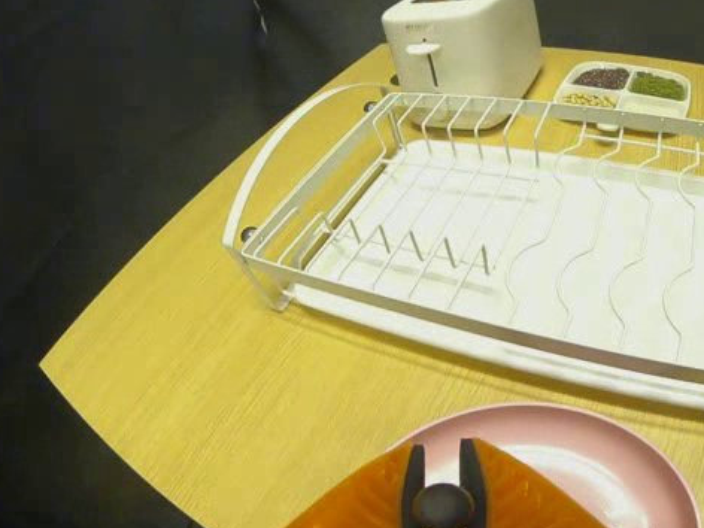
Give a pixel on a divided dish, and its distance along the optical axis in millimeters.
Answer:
[624,91], 470 millimeters

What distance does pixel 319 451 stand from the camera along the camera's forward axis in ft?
0.986

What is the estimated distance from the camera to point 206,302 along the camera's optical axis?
1.461 ft

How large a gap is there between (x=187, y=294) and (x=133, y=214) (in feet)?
1.655

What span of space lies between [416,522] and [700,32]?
760 mm

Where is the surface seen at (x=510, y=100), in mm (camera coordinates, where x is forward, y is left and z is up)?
(391, -134, 166)

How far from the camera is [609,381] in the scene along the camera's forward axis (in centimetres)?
26.1

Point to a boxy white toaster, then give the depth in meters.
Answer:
[463, 36], 0.415 meters

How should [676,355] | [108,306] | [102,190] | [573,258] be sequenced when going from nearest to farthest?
1. [676,355]
2. [573,258]
3. [108,306]
4. [102,190]

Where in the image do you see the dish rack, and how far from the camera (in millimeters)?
(552,245), 352 millimeters

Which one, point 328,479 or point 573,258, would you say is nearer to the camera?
point 328,479

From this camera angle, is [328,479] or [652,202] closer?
[328,479]

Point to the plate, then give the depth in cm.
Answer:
[612, 476], 21.5 cm

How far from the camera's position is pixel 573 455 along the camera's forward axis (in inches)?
9.13

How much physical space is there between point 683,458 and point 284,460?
25.3 centimetres

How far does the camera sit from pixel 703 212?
1.052ft

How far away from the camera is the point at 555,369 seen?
0.279m

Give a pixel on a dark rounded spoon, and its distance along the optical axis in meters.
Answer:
(443, 507), 0.099 meters

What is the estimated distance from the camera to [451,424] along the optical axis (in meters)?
0.255

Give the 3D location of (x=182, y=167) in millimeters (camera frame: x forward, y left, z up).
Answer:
(912, 341, 212)

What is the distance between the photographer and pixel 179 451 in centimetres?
33.6

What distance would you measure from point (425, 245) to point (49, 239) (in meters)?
0.720
